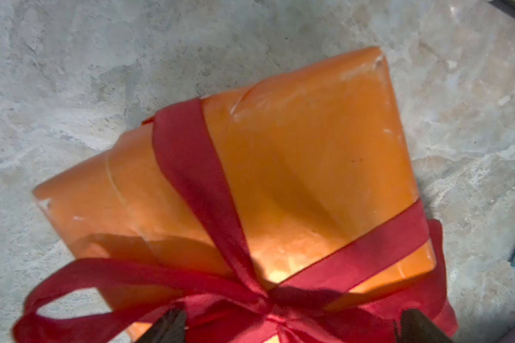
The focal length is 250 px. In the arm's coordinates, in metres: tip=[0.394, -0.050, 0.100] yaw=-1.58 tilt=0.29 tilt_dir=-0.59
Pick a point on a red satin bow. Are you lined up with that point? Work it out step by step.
Red satin bow: pixel (249, 297)
Where the gripper would land: (288, 303)
Gap right in the picture ≈ -0.016 m
Gap up in the picture ≈ 0.006 m
Picture right, in the arm's axes = (cos(yaw), sin(yaw)) = (cos(-1.58), sin(-1.58)) = (-0.009, -1.000)
Picture up, in the arm's axes = (-sin(yaw), cos(yaw)) = (1.000, -0.009)
Move = gap right × picture right + gap up × picture up = -0.016 × (-0.009, -1.000) + 0.006 × (1.000, -0.009) = (0.006, 0.016) m
Target = tip + move = (0.394, -0.050) + (0.006, 0.016) = (0.400, -0.034) m
Distance to move = √(0.006² + 0.016²) = 0.017 m
Lined up (within 0.02 m)? 0.017 < 0.02, so yes
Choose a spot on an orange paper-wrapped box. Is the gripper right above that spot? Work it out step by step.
Orange paper-wrapped box: pixel (309, 164)
Where the gripper would land: (288, 303)
Gap right in the picture ≈ 0.010 m
Gap up in the picture ≈ 0.052 m
Picture right, in the arm's axes = (cos(yaw), sin(yaw)) = (cos(-1.58), sin(-1.58)) = (-0.009, -1.000)
Picture up, in the arm's axes = (-sin(yaw), cos(yaw)) = (1.000, -0.009)
Move = gap right × picture right + gap up × picture up = 0.010 × (-0.009, -1.000) + 0.052 × (1.000, -0.009) = (0.052, -0.010) m
Target = tip + move = (0.394, -0.050) + (0.052, -0.010) = (0.446, -0.060) m
Distance to move = √(0.052² + (-0.010)²) = 0.053 m
Lined up (within 0.02 m)? 0.053 ≥ 0.02, so no
